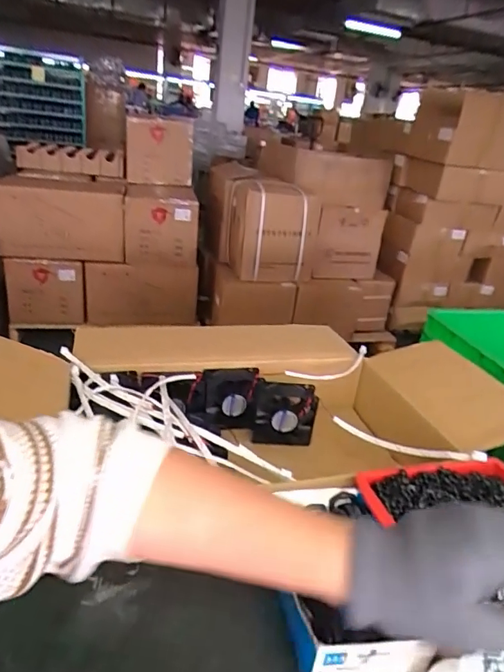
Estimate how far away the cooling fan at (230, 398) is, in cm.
74.1
